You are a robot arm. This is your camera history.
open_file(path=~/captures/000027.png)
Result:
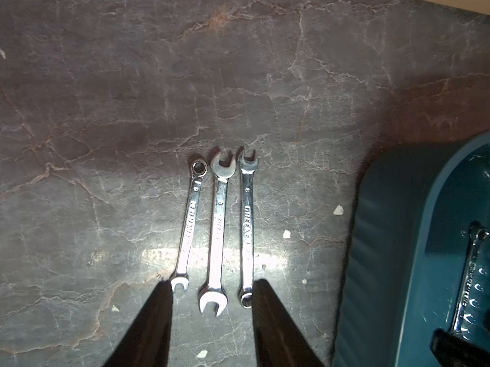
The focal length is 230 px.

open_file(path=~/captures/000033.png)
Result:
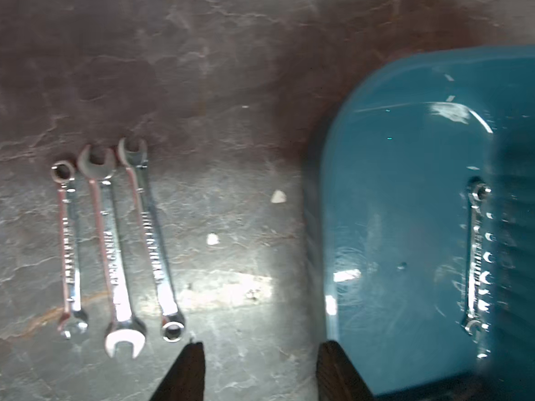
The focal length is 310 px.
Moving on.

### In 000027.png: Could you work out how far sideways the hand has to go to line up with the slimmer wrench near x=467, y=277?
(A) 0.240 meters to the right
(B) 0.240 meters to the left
(A)

